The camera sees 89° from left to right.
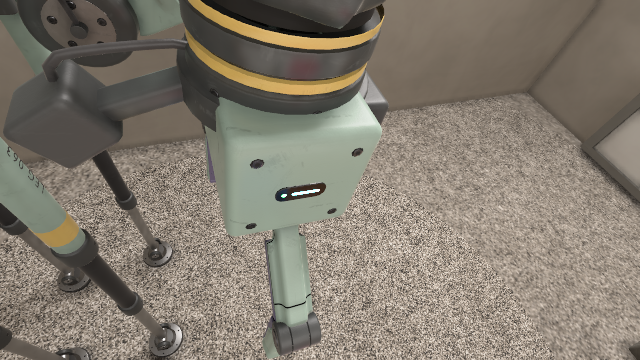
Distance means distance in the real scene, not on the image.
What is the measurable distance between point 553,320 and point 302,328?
1510 millimetres

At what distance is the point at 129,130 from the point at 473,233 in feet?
5.095

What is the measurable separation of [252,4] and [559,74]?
2.553 meters

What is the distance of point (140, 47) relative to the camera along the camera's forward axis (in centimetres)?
9.9

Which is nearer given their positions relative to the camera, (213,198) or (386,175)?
(213,198)

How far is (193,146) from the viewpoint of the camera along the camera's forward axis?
150.3 cm

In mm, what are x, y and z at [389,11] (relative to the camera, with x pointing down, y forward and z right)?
(-707, 1363, 291)

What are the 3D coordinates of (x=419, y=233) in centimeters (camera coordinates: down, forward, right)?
(23.1, 140.3, 43.0)

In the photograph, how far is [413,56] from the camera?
1.612 m

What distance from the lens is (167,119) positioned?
4.567ft

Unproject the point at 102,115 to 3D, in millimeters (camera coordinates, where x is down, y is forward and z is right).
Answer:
(-21, 106, -71)

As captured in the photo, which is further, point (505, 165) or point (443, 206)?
point (505, 165)

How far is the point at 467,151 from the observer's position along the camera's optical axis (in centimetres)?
177.8

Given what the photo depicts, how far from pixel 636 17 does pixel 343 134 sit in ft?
7.769

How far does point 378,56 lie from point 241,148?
1.581 m

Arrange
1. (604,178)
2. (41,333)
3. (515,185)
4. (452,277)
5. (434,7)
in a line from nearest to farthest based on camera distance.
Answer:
(41,333) → (452,277) → (434,7) → (515,185) → (604,178)

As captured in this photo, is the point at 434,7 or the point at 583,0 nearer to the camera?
the point at 434,7

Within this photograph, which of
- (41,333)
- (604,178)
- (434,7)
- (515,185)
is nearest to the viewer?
(41,333)

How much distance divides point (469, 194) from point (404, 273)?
0.585 m

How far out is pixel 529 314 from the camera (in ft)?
4.113

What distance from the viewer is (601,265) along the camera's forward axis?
1449mm

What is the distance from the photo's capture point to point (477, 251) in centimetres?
139.3

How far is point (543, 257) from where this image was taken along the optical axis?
4.681 feet
